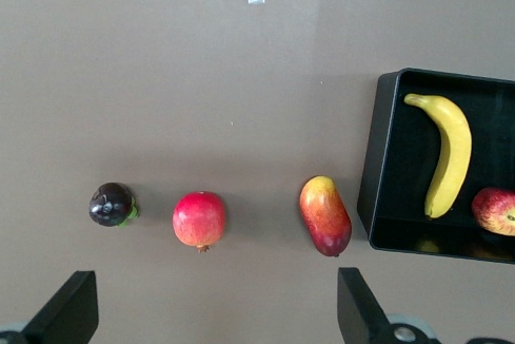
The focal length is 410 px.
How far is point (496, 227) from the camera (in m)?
0.579
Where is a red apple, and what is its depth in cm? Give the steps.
Pixel: (502, 211)
Edge pixels: (497, 232), (507, 190)
Size in the image = √((507 − 497)² + (232 − 190)²) = 43 px
True size ≈ 6.2 cm
Distance = focal length × true size / size in the image = 410 × 6.2 / 43 = 59.1 cm
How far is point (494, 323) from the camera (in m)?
0.670
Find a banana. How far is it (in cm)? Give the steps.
Pixel: (449, 176)
Edge pixels: (433, 95), (453, 203)
Size in the image = √((453 − 433)² + (203 − 95)²) = 110 px
True size ≈ 15.9 cm
Distance = focal length × true size / size in the image = 410 × 15.9 / 110 = 59.3 cm
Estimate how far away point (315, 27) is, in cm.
59.1
